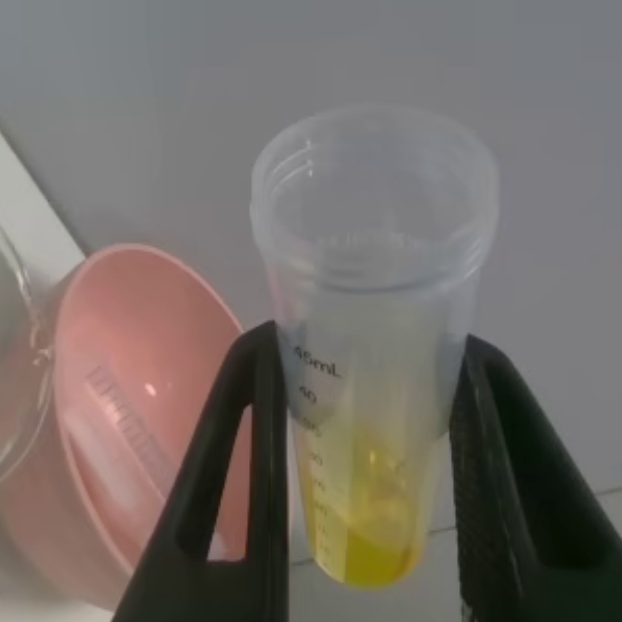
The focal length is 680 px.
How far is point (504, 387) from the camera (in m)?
0.105
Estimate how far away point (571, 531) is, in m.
0.083
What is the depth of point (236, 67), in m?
0.293
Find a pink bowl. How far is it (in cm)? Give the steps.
Position in the image: (144, 323)
Endpoints: (37, 567), (172, 256)
Span in the image = √((172 − 37)² + (567 − 256)²) = 339 px
Actual span ≈ 13.4 cm
Depth = focal length × actual span / span in the image = 680 × 13.4 / 339 = 26.9 cm
